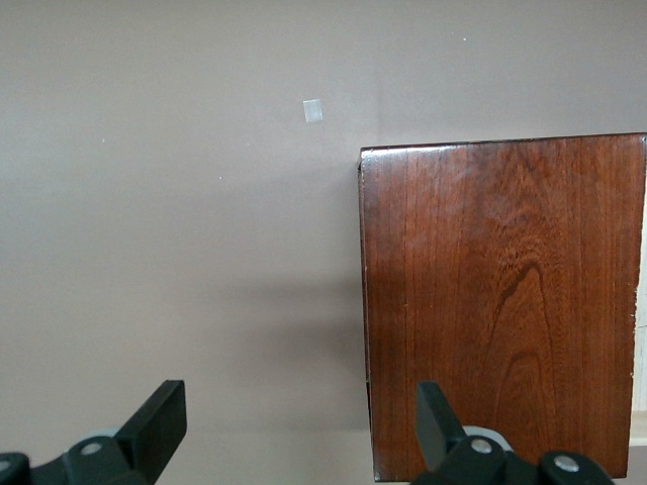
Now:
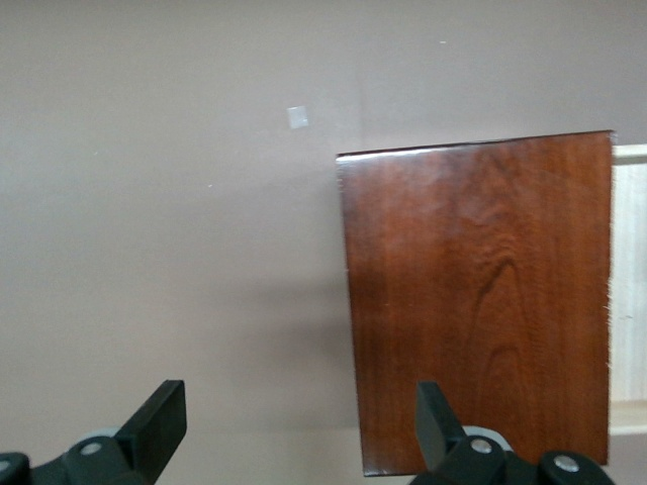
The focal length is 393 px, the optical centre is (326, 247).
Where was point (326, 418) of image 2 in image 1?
[330, 420]
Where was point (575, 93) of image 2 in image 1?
[598, 96]
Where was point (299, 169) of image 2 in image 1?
[313, 164]
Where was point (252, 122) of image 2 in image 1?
[266, 114]
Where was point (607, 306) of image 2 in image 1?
[633, 314]
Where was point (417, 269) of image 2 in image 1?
[438, 269]
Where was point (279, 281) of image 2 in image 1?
[288, 278]
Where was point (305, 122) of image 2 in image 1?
[320, 116]
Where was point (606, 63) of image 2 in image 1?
[630, 65]
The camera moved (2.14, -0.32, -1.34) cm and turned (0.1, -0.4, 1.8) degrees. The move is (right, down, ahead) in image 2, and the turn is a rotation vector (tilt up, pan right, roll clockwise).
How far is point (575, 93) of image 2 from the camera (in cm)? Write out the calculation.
Same point in image 1: (598, 96)
Lens distortion: small
Without the rotation = (598, 96) rotated by (-0.1, 0.4, -1.8) degrees = (597, 88)
Parallax in x = 597 - 575 = 22 px
Pixels from centre = 597 - 326 = 271 px
Depth = (focal length * move right - pixels from centre * move ahead) / parallax = (393 * 2.14 - 271 * (-1.34)) / 22 = (841.02 - (-363.14)) / 22 = 1204.16 / 22 = 54.7 cm
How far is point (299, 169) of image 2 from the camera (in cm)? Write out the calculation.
Same point in image 1: (313, 164)
Lens distortion: small
Without the rotation = (313, 164) rotated by (-0.1, 0.4, -1.8) degrees = (313, 165)
Parallax in x = 313 - 299 = 14 px
Pixels from centre = 313 - 326 = -13 px
Depth = (focal length * move right - pixels from centre * move ahead) / parallax = (393 * 2.14 - (-13) * (-1.34)) / 14 = (841.02 - 17.42) / 14 = 823.6 / 14 = 58.8 cm
